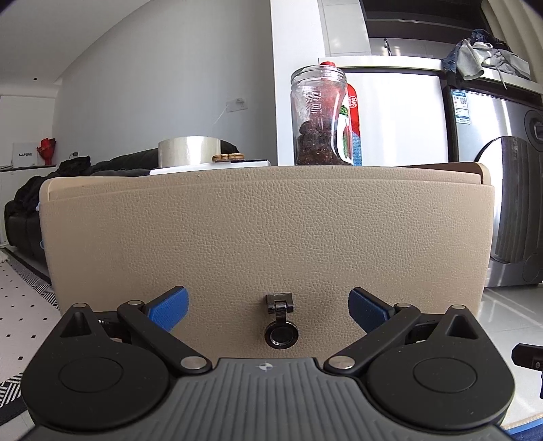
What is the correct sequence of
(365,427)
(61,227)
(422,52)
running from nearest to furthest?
(365,427), (61,227), (422,52)

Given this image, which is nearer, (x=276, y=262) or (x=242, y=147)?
(x=276, y=262)

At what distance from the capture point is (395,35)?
1137 mm

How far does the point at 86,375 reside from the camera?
0.143 ft

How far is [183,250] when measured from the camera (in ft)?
0.525

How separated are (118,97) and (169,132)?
94.9cm

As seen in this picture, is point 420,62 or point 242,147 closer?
point 420,62

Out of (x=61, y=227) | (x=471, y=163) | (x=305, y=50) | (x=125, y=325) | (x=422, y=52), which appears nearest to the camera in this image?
(x=125, y=325)

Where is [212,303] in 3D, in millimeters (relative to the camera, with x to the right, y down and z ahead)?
(-38, 52, 165)

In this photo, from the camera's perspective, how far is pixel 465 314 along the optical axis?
0.243 feet

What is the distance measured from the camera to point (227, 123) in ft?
5.563

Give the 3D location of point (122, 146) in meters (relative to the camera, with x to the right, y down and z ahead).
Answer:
(-1.439, -0.804, 2.115)

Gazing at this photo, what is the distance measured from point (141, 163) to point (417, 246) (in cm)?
190.4

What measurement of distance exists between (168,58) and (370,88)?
6.030ft

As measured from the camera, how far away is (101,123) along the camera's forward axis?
2205mm

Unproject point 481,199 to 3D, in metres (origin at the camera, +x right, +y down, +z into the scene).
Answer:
(0.187, -0.024, 0.164)

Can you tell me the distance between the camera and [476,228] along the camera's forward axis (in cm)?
16.7

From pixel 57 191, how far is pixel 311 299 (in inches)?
9.18

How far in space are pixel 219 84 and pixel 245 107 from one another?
30.8 centimetres

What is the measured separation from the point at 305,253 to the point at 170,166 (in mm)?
231

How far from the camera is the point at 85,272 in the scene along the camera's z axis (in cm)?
16.0

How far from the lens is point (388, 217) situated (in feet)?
0.532

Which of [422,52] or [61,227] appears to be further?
[422,52]
